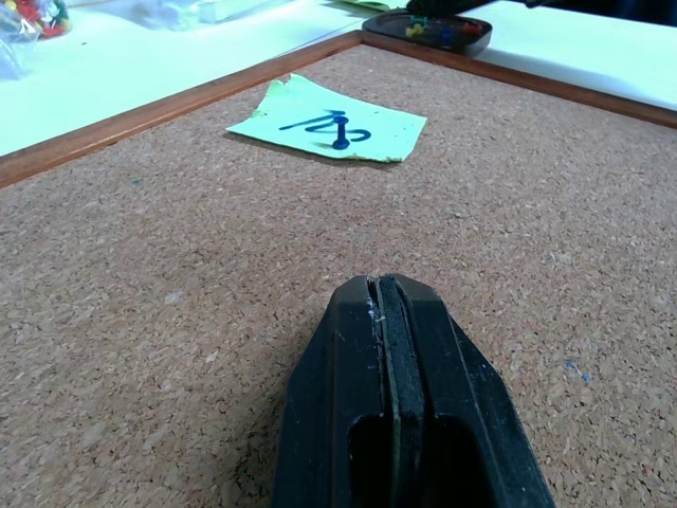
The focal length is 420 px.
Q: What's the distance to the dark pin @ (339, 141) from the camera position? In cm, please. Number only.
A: 18.4
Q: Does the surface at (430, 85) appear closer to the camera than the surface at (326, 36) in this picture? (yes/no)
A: yes
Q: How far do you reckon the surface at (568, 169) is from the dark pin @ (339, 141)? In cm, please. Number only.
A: 9.8
